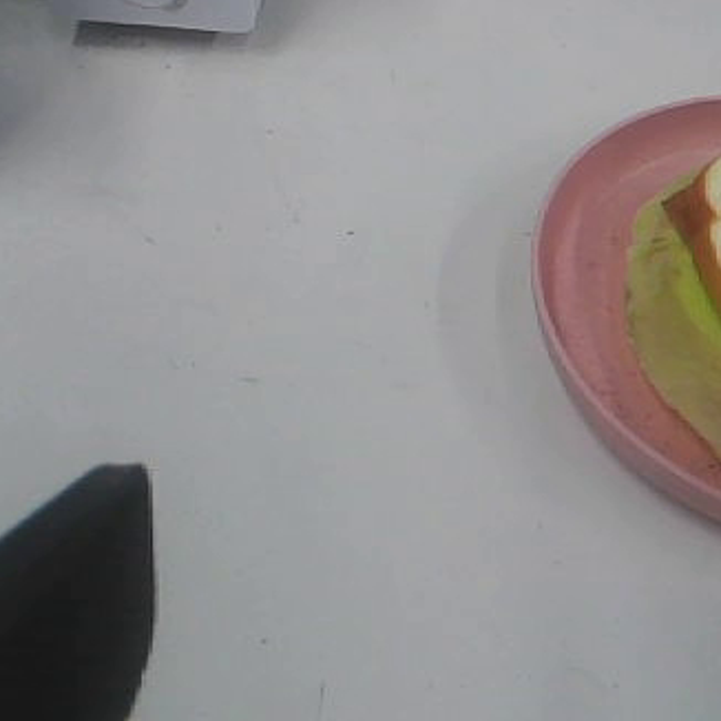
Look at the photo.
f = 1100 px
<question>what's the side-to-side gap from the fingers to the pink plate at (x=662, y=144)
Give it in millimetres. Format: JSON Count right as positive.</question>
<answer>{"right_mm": 88}</answer>
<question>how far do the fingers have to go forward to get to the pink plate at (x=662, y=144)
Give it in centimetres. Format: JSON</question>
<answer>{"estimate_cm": 36.2}</answer>
